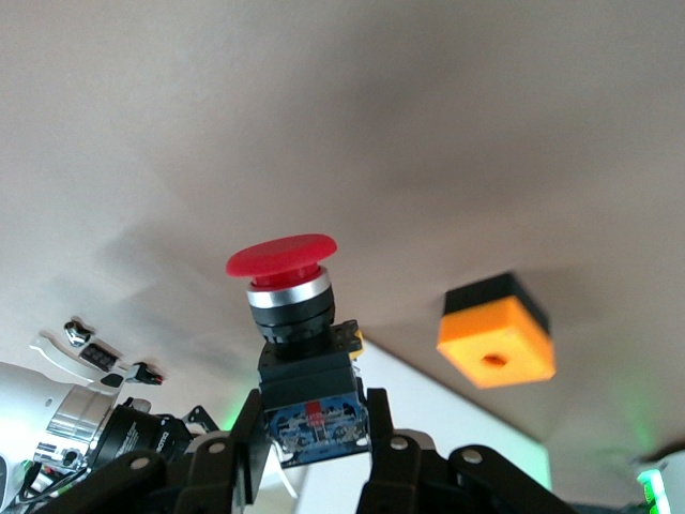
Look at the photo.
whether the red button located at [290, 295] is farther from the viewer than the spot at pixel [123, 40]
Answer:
no
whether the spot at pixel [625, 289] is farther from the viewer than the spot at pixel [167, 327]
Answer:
no
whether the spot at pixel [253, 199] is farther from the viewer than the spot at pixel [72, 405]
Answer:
no
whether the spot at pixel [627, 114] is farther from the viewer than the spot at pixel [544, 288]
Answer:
no
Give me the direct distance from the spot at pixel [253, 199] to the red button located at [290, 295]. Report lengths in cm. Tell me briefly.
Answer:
Estimated: 27.4 cm.
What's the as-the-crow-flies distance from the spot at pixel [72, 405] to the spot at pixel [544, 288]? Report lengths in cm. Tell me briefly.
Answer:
Roughly 53.0 cm in a straight line.
